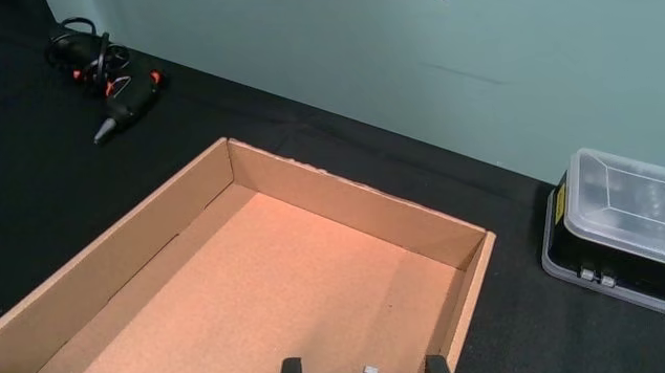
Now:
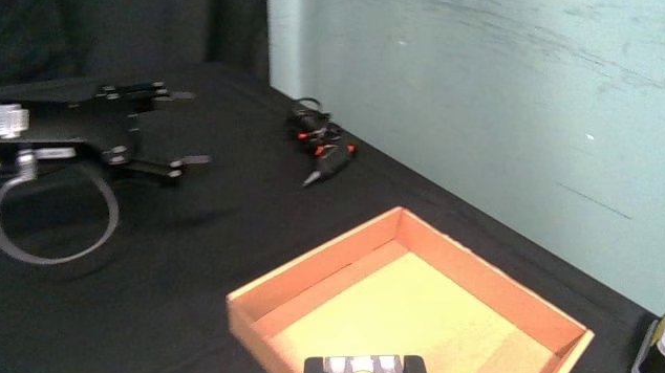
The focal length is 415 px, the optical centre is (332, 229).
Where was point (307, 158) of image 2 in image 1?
[99, 104]
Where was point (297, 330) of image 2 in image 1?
[109, 362]
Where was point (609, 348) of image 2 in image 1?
[513, 239]
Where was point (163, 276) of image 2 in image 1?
out of view
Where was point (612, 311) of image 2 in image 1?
[505, 194]
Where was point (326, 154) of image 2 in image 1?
[117, 91]
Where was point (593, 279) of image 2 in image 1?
[478, 161]
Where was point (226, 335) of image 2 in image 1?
out of view
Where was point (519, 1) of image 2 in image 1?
out of view
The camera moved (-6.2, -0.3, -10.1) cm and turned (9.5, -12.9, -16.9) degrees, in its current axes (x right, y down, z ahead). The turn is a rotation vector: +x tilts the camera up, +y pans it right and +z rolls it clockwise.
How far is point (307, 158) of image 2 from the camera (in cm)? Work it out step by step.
Same point in image 1: (99, 104)
Lens distortion: small
Corrected for the turn = (99, 104) rotated by (-9.5, 12.9, 16.9) degrees = (246, 141)
Disparity in x = 246 - 307 = -61 px
Pixels from centre = 246 - 332 = -86 px
Depth = (focal length * move right - pixels from centre * move ahead) / disparity = (415 * (-6.2) - (-86) * (-10.1)) / (-61) = (-2573 - 868.6) / (-61) = -3441.6 / (-61) = 56.4 cm
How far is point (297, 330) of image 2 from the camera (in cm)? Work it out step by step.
Same point in image 1: (109, 362)
Lens distortion: small
Corrected for the turn = (109, 362) rotated by (-9.5, 12.9, 16.9) degrees = (173, 368)
Disparity in x = 173 - 297 = -124 px
Pixels from centre = 173 - 332 = -159 px
Depth = (focal length * move right - pixels from centre * move ahead) / disparity = (415 * (-6.2) - (-159) * (-10.1)) / (-124) = (-2573 - 1605.9) / (-124) = -4178.9 / (-124) = 33.7 cm
